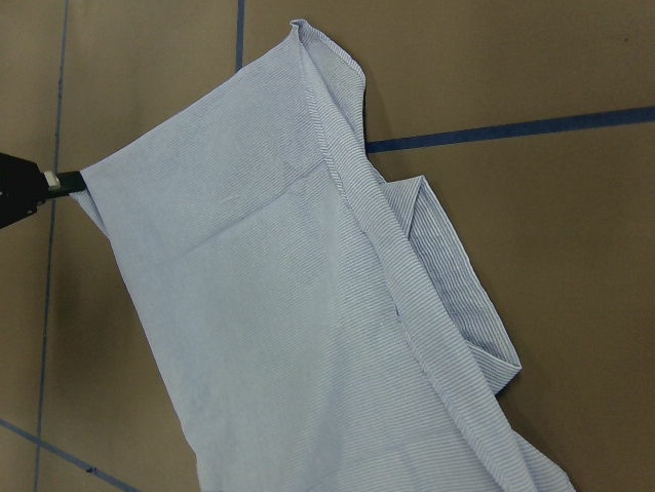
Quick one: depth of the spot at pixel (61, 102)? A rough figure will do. Measured from the camera, the spot at pixel (61, 102) is 0.74 meters away.
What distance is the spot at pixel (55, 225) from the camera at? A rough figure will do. The z-distance from the camera to the spot at pixel (55, 225) is 0.72 meters.
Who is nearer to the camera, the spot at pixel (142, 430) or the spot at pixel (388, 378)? Weighing the spot at pixel (142, 430) against the spot at pixel (388, 378) for camera distance, the nearer is the spot at pixel (388, 378).
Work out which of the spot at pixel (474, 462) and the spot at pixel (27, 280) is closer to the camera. Of the spot at pixel (474, 462) and the spot at pixel (27, 280), nearest the camera position is the spot at pixel (474, 462).
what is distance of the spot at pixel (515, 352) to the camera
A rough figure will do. The distance from the camera to the spot at pixel (515, 352) is 0.34 meters.
